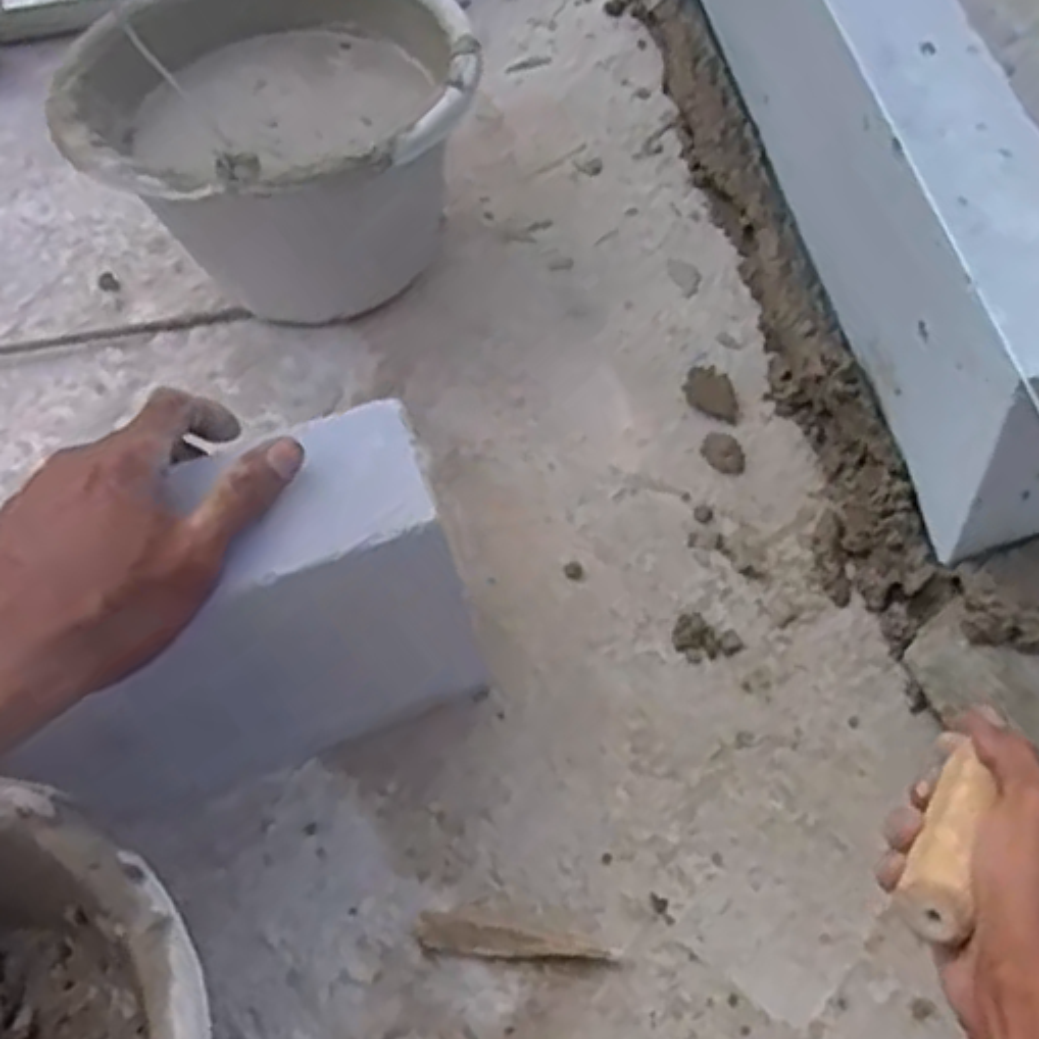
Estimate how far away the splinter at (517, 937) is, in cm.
60.0
